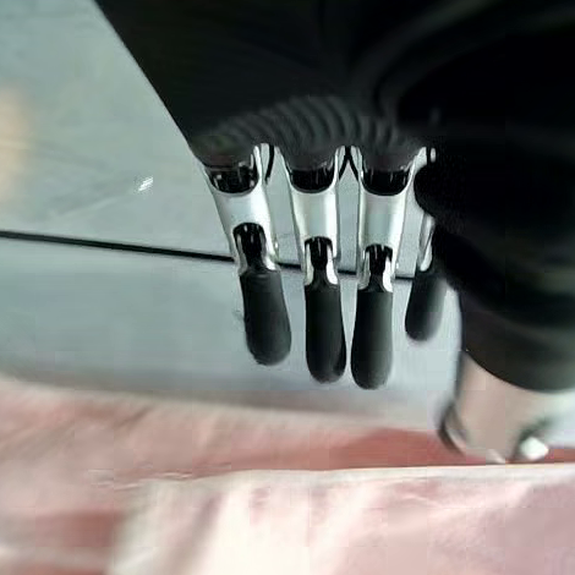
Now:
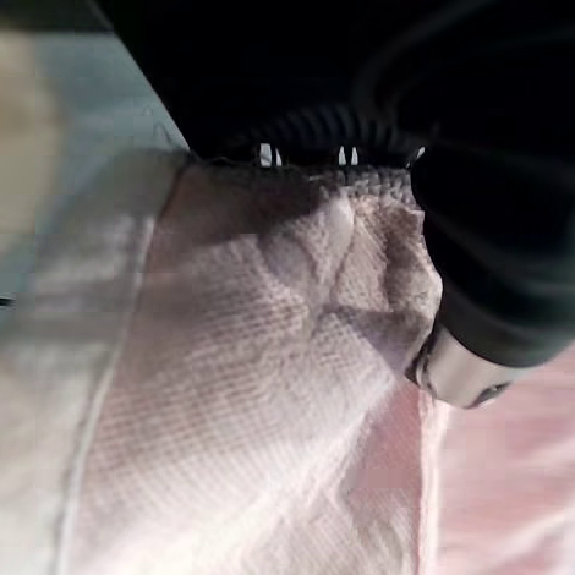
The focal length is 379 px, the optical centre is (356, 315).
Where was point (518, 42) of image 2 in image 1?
on the gripper
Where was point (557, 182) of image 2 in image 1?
on the gripper
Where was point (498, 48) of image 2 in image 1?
on the gripper
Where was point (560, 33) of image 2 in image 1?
on the gripper
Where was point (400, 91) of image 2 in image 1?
on the gripper
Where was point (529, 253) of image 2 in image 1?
on the gripper
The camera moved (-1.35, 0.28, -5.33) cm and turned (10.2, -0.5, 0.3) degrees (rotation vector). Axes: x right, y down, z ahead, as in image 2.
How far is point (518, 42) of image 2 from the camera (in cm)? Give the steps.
In image 1: it moves with the camera, so can't triangulate
Depth ~ 4.2 cm
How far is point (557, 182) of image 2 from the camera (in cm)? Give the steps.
In image 1: it moves with the camera, so can't triangulate
Depth ~ 5.1 cm
